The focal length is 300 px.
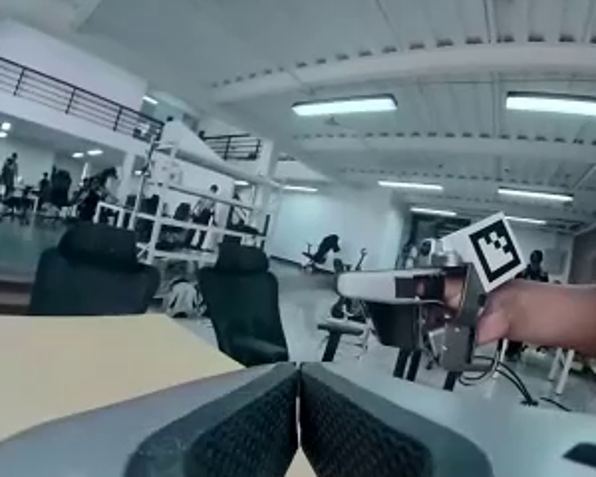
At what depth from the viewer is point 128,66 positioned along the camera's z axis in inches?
112.65

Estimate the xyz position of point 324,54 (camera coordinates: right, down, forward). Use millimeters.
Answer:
(264, -1757, 2571)

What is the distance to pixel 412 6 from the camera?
1.734 m

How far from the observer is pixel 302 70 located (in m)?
2.848

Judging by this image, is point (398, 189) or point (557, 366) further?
point (398, 189)

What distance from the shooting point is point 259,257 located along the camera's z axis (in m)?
1.720

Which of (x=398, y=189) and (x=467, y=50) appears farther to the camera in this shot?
(x=398, y=189)

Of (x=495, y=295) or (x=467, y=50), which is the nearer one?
(x=495, y=295)

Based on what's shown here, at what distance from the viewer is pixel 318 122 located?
4226 mm

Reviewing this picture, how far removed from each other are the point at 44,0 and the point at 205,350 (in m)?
3.446

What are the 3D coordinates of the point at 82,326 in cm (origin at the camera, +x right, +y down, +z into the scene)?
(-62.3, 26.7, 75.1)

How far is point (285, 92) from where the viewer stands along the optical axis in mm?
3181

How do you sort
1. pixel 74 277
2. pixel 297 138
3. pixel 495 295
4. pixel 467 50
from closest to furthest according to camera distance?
pixel 495 295
pixel 74 277
pixel 467 50
pixel 297 138

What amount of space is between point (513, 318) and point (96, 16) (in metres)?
3.719

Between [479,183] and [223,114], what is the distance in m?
4.301

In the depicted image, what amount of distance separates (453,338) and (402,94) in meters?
3.366

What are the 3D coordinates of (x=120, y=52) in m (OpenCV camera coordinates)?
(-1.998, -2.063, 2.704)

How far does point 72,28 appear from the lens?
2.150 m

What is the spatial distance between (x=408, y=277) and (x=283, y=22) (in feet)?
8.811

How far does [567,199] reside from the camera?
3.778m

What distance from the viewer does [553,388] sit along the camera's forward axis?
8.806 feet

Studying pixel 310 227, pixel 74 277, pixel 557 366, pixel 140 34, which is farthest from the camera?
pixel 310 227

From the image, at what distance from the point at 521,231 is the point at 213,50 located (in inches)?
222.35
